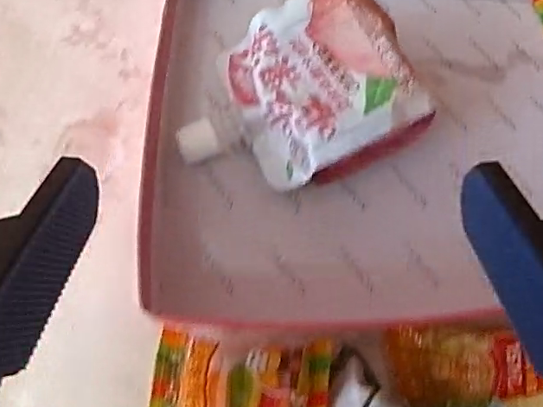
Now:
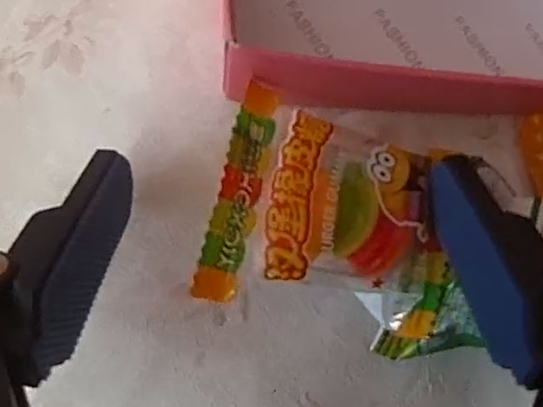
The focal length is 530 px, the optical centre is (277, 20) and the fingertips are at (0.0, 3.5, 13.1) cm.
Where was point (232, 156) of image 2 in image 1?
[158, 373]
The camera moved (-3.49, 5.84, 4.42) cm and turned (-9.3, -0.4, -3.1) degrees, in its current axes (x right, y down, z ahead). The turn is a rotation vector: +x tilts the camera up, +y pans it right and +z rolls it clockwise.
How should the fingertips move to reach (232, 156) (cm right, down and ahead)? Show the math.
Match in image 1: (158, 373)
Lens distortion: too large to triangulate
Depth by eye ~ 11.7 cm
Right of the camera = (x - centre x) * depth / focal length = (232 - 277) * 11.7 / 530 = -1.0 cm
Down from the camera = (y - centre y) * depth / focal length = (156 - 20) * 11.7 / 530 = 3.0 cm
Offset = (right, down, depth) - fingertips = (-1.0, 3.0, 11.7) - (0.0, 3.5, 13.1) = (-1.0, -0.5, -1.4) cm
If I closed now, would that point be between the fingertips? yes
